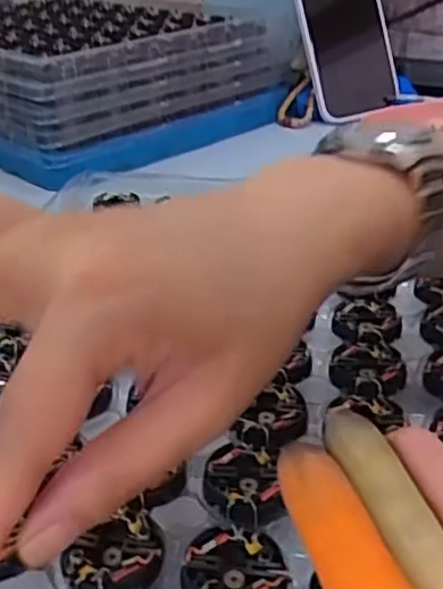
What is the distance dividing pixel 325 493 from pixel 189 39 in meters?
0.475

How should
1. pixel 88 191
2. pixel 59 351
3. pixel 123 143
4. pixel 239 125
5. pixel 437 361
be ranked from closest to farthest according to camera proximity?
1. pixel 59 351
2. pixel 437 361
3. pixel 88 191
4. pixel 123 143
5. pixel 239 125

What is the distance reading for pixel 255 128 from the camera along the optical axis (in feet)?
2.099

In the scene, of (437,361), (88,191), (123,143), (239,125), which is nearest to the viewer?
(437,361)

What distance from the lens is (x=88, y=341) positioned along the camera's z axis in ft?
0.547

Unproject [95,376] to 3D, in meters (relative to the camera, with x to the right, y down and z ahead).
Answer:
(-0.031, 0.020, 0.170)

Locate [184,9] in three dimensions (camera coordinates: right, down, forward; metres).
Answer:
(-0.037, -0.285, 0.709)

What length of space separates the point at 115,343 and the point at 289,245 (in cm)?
7.0

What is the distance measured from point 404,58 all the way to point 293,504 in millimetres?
613

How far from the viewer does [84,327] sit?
0.166 metres

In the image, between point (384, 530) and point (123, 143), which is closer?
point (384, 530)

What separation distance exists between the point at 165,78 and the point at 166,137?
0.151 ft

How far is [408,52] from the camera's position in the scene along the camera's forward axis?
711mm

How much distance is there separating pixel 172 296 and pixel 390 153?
98 millimetres

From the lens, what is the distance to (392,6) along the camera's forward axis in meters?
0.748

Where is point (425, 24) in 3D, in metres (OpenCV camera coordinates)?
(0.205, -0.273, 0.725)

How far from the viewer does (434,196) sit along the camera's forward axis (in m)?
0.236

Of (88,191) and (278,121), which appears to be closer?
(88,191)

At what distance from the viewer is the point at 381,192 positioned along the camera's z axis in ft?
0.753

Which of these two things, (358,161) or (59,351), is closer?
(59,351)

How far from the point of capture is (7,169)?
553 mm

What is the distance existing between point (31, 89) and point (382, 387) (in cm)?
33.9

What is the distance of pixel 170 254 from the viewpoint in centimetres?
18.3
